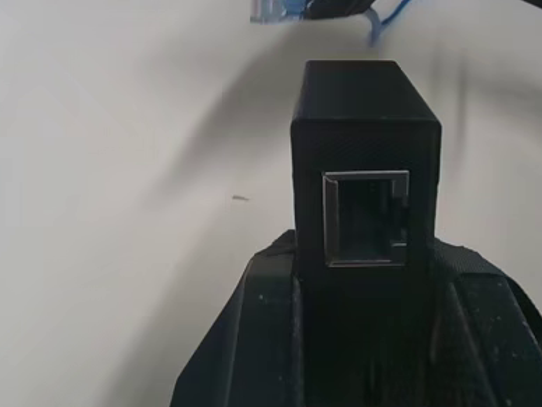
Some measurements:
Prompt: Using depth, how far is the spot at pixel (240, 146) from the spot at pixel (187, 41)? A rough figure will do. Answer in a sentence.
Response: As the crow flies, the spot at pixel (240, 146) to the spot at pixel (187, 41) is 9 centimetres.

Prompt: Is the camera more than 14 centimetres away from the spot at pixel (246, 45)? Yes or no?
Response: yes

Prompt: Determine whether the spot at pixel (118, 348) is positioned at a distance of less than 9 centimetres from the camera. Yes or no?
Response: no

